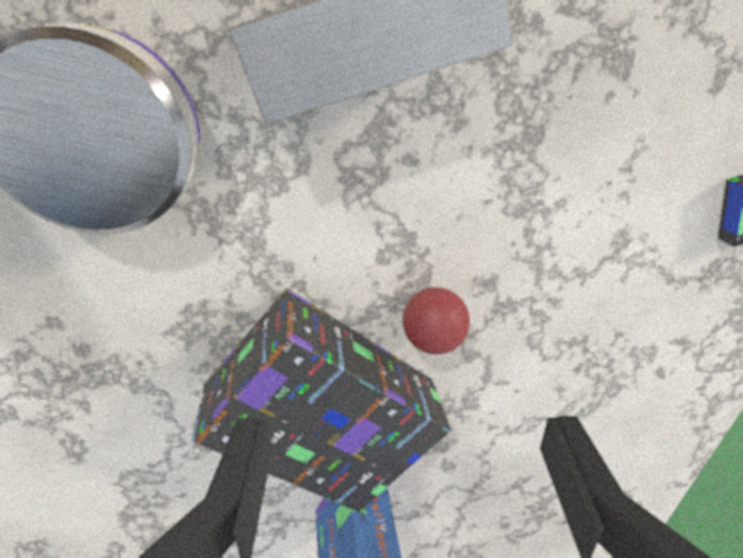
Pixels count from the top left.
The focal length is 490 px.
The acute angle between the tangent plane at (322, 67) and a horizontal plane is 0°.
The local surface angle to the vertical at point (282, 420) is 90°.
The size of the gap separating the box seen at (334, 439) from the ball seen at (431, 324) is 0.9 inches.
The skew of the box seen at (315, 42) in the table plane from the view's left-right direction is 16°.
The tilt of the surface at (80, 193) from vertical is 90°.
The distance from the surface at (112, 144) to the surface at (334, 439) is 7.5 inches.
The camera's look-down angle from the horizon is 60°.
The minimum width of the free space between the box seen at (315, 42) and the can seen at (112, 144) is 1.3 inches.
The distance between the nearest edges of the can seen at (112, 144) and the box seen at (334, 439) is 3.1 inches.
